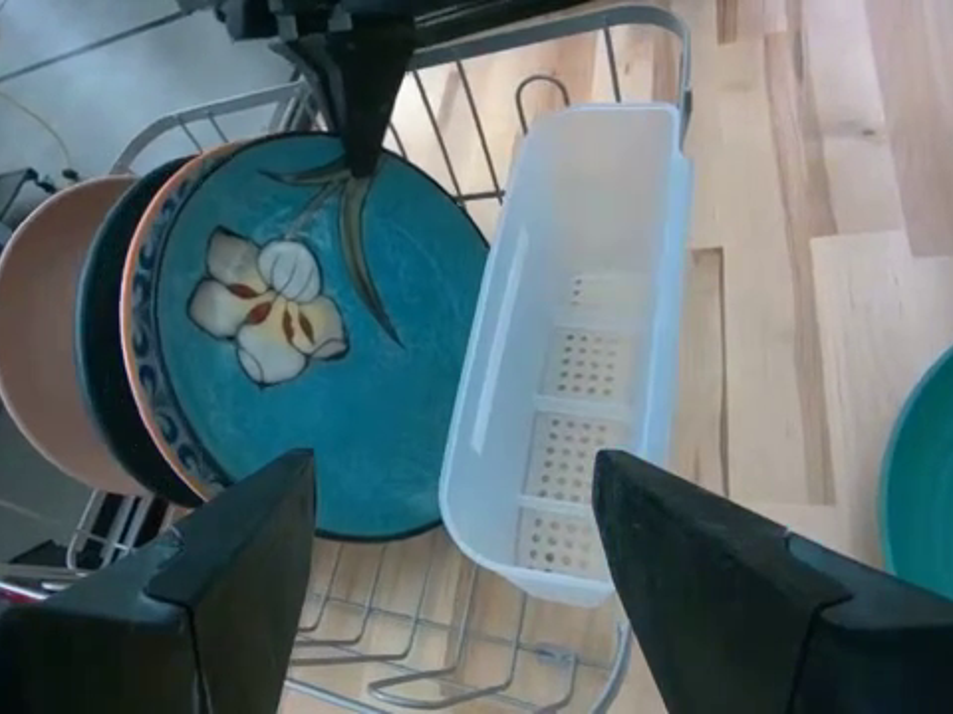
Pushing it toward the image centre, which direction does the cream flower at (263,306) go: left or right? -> Right.
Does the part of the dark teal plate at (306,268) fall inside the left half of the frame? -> Yes.
